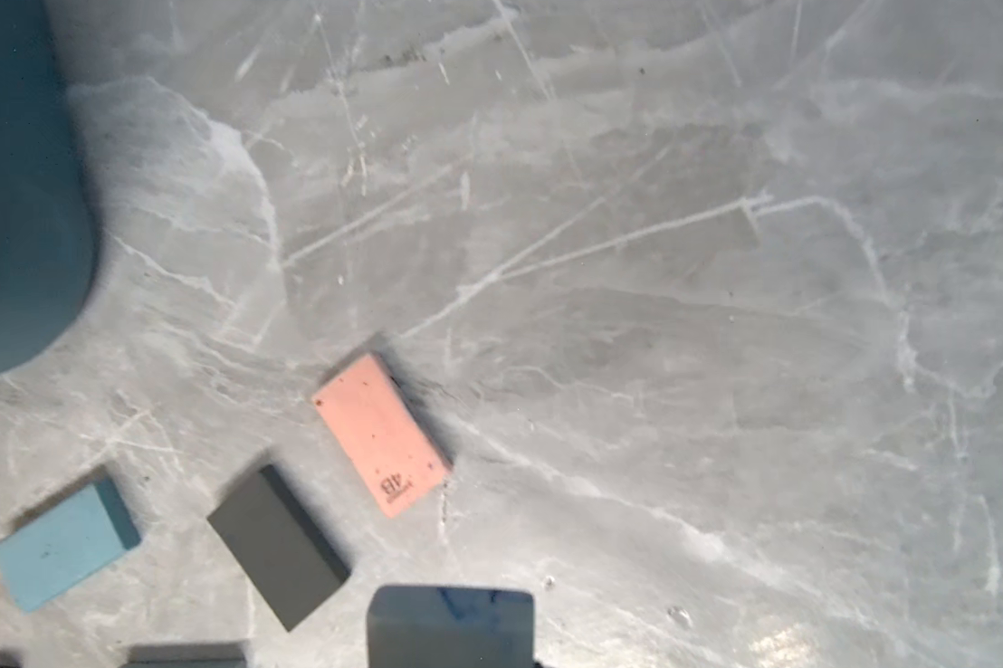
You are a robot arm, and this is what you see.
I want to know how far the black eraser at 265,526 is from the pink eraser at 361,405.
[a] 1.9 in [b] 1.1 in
a
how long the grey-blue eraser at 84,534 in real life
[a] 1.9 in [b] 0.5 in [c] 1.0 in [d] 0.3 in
a
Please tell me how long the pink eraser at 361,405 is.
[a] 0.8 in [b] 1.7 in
b
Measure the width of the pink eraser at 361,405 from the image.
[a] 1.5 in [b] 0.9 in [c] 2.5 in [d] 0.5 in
b
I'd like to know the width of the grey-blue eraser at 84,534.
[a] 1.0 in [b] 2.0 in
a
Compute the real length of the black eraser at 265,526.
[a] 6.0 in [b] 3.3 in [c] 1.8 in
c
